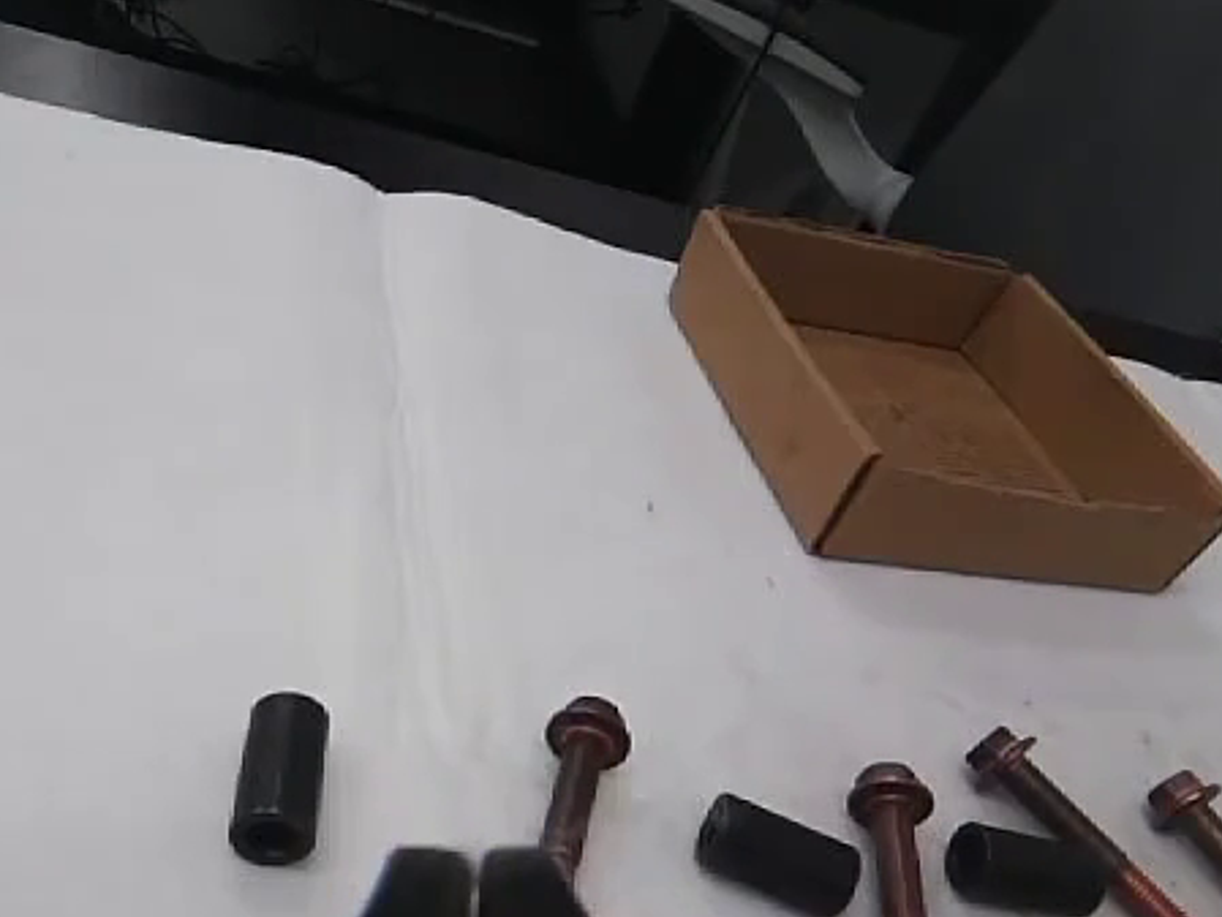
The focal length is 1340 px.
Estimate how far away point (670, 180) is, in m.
2.203
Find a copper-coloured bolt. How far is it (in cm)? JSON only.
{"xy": [1179, 804], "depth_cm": 36.2}
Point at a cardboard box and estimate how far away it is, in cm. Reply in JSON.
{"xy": [932, 423], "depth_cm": 51.3}
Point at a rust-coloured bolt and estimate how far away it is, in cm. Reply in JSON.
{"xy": [997, 757], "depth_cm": 35.0}
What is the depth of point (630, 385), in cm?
46.2
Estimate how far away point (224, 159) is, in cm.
49.0
